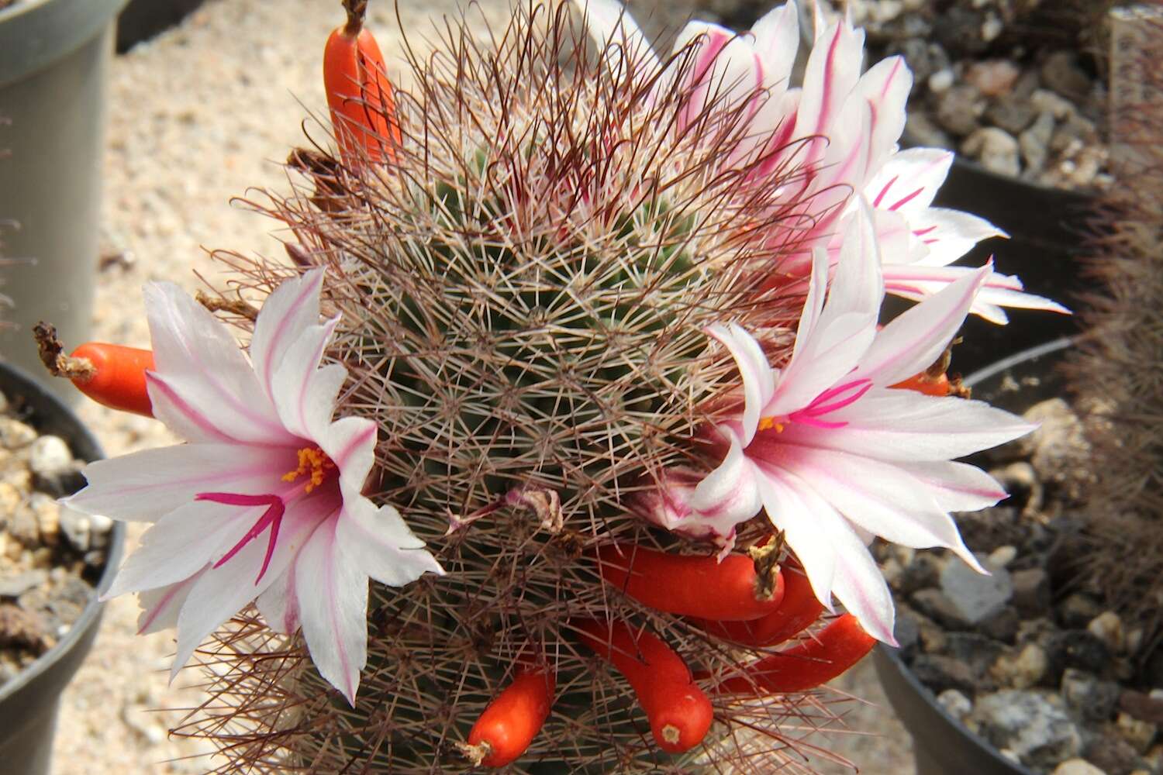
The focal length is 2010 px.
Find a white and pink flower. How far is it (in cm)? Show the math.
Position in the image: (256, 486)
Opposite edges: (176, 287), (350, 698)
Span in pixels = sqrt((350 - 176)^2 + (698 - 287)^2) = 446 px
True span ≈ 3.5 cm
Distance from the camera = focal length * true span / span in pixels = 2010 * 3.5 / 446 = 15.8 cm
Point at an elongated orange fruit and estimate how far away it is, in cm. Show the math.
Position in the image: (688, 583)
Opposite edges: (598, 565), (779, 602)
Span in pixels = sqrt((779 - 598)^2 + (602 - 565)^2) = 185 px
True span ≈ 1.5 cm
Distance from the camera = focal length * true span / span in pixels = 2010 * 1.5 / 185 = 16.3 cm
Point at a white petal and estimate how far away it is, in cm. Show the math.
Position in the image: (911, 428)
Opposite edges: (781, 435), (1034, 425)
Span in pixels = sqrt((1034 - 781)^2 + (435 - 425)^2) = 253 px
True span ≈ 2.0 cm
Distance from the camera = focal length * true span / span in pixels = 2010 * 2.0 / 253 = 15.9 cm
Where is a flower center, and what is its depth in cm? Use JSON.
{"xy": [820, 408], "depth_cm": 15.7}
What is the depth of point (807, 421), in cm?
15.9
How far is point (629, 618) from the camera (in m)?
0.17
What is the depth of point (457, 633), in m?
0.18
